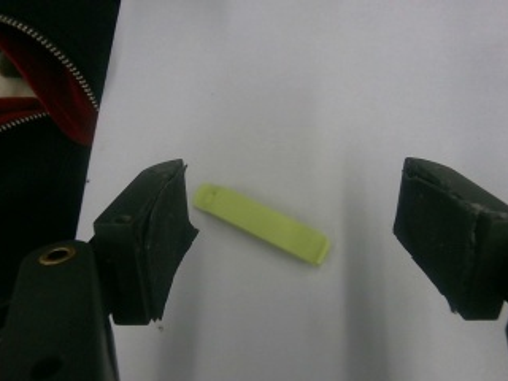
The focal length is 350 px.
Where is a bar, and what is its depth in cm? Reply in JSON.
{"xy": [262, 223], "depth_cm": 14.6}
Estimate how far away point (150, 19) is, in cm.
21.1
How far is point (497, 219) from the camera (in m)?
0.069
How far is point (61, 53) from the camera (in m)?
0.177
